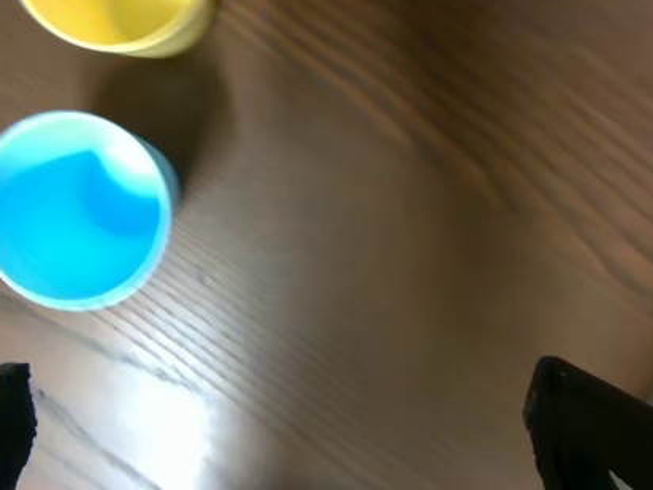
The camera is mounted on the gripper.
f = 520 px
**The gripper needs to line up with the light blue cup near (73, 189); what side-to-side move does that take (millimeters)? Leave out the unit. Count right as positive.**
-105

**Suppose you drive the end effector forward by 400 mm. Would you still come up short of the light blue cup near (73, 189)? Answer yes or no.**
No.

